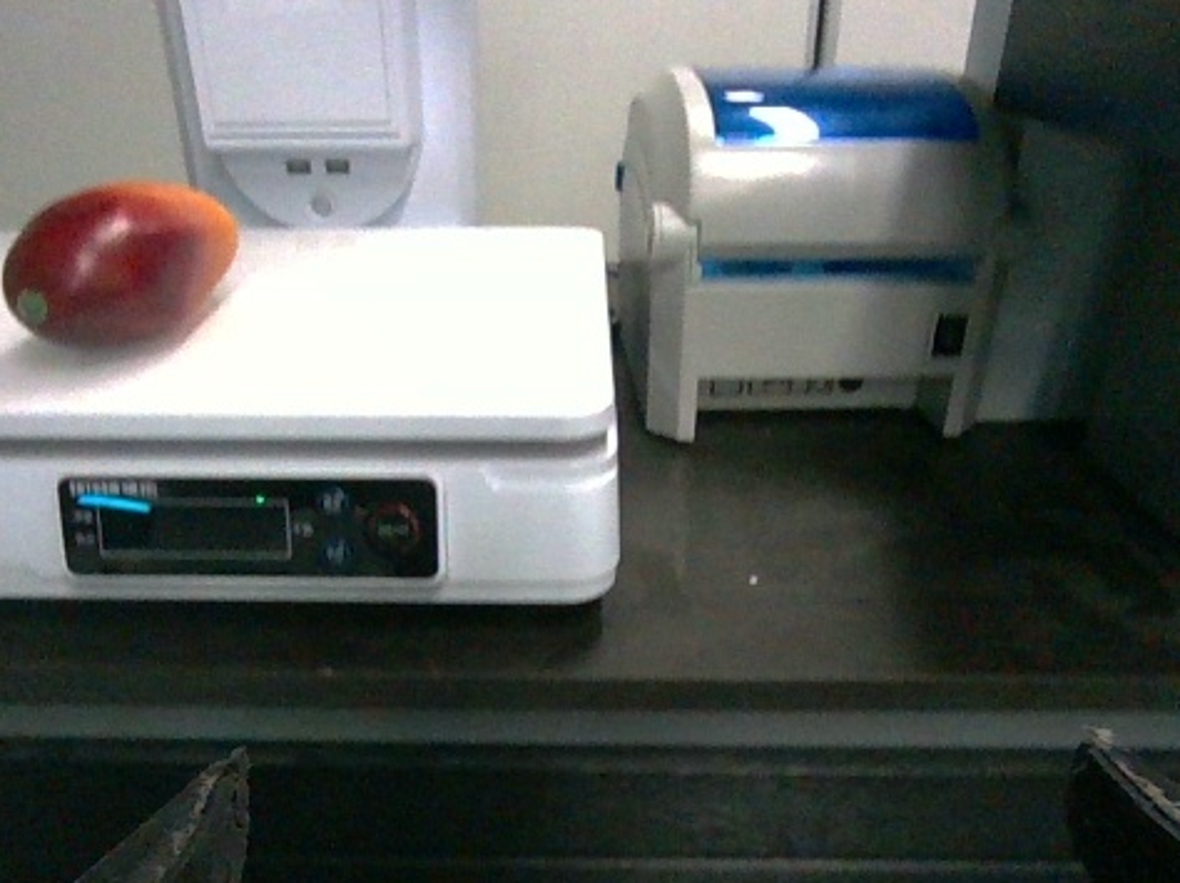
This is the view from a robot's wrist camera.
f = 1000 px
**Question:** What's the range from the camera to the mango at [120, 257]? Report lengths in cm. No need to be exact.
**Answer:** 36

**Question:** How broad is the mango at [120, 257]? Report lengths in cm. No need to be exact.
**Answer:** 9

